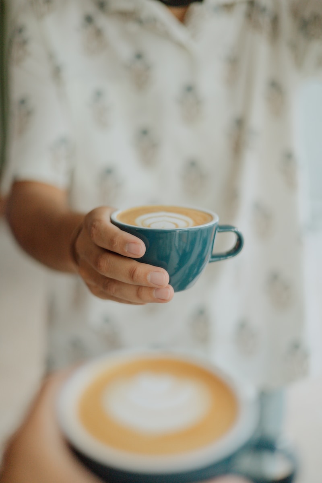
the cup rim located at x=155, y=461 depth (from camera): 18.7 cm
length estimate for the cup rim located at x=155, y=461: 9.3 cm
